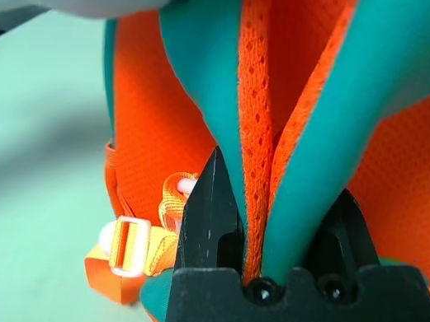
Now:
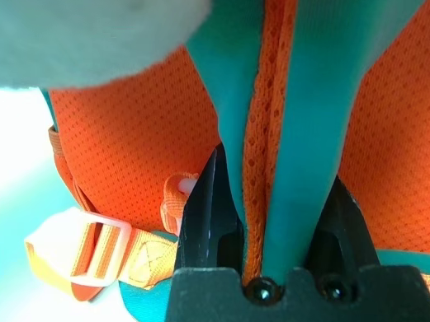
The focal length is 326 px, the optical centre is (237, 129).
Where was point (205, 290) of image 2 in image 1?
on the gripper
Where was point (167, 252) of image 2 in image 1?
hidden
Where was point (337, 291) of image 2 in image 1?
on the gripper
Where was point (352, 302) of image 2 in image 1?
on the gripper
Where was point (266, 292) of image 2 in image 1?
on the gripper
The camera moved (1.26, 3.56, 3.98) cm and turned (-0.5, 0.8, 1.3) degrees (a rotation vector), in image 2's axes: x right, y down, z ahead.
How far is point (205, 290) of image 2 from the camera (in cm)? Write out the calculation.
Same point in image 1: it moves with the camera, so can't triangulate
Depth by eye ≈ 6.1 cm
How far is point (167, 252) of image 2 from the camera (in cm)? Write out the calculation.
Same point in image 1: hidden, so can't triangulate
Depth by eye ≈ 15.4 cm
